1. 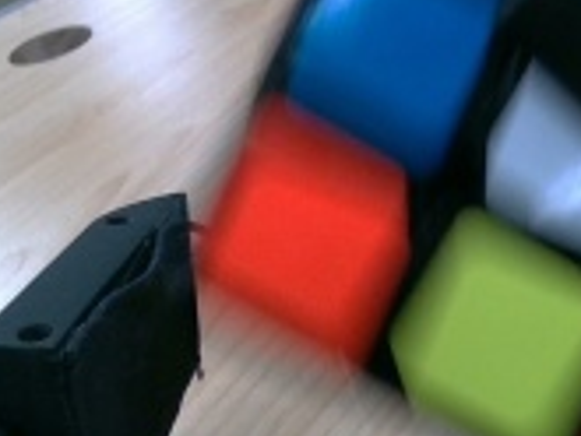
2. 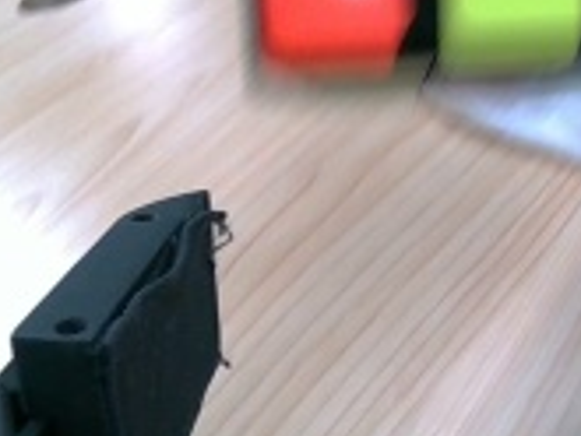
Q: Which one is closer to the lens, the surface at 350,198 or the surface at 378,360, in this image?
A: surface at 378,360
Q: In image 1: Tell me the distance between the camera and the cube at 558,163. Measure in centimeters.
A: 8.1
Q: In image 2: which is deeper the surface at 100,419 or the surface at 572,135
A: surface at 572,135
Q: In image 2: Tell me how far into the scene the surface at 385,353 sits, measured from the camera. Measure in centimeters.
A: 18.8
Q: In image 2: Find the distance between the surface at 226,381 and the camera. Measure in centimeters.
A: 19.5
